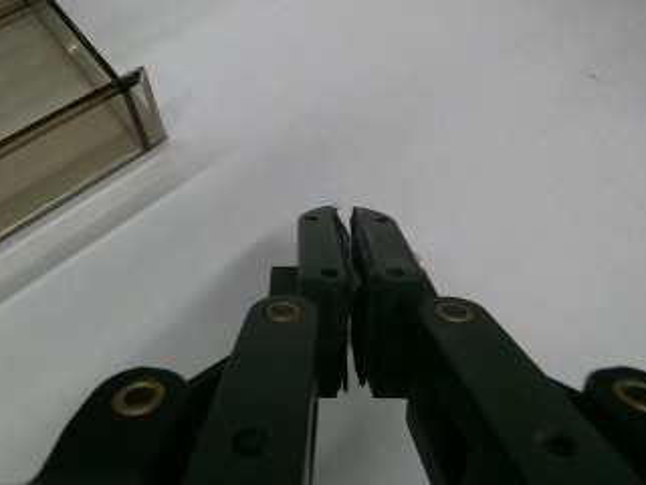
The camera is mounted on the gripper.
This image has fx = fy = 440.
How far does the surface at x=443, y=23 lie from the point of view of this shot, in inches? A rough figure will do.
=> 6
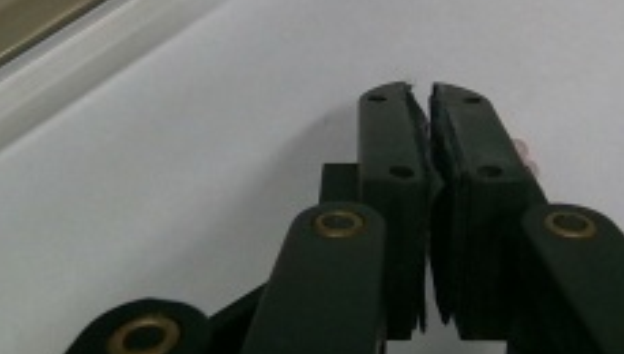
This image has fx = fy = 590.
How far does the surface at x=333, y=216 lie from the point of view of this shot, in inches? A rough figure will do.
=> 3
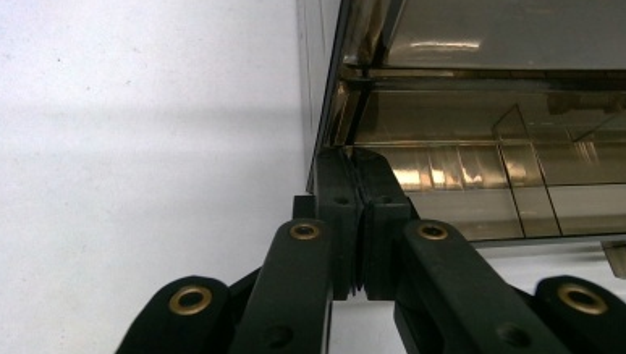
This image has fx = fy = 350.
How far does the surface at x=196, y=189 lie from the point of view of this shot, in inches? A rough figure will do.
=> 5
